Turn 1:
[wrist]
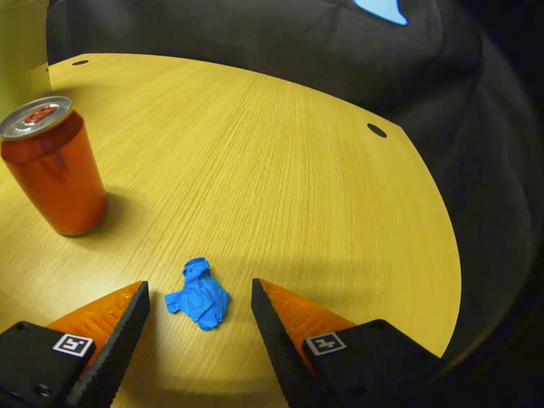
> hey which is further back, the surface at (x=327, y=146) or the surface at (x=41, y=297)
The surface at (x=327, y=146)
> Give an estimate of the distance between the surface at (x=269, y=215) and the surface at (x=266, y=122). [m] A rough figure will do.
~0.19 m
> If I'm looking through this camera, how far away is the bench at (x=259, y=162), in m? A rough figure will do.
~0.27 m
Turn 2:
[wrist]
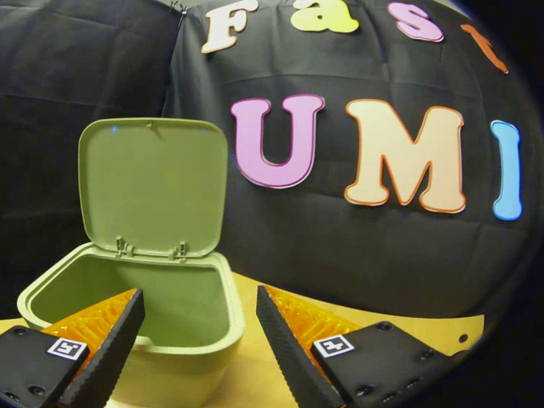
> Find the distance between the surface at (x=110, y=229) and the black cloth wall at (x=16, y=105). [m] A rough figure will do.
~0.91 m
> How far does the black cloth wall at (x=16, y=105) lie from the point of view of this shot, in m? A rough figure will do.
~0.42 m
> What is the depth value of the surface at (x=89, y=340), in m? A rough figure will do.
~0.06 m
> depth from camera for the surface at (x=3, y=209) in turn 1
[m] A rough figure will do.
~0.11 m
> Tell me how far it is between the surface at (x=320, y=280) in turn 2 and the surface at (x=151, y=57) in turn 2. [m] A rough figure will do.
~1.20 m
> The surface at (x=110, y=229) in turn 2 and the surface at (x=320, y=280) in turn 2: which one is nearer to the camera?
The surface at (x=110, y=229) in turn 2
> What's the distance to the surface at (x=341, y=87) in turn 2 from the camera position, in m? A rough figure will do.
~0.58 m
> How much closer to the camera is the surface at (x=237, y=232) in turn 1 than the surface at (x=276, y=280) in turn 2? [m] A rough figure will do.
0.51 m
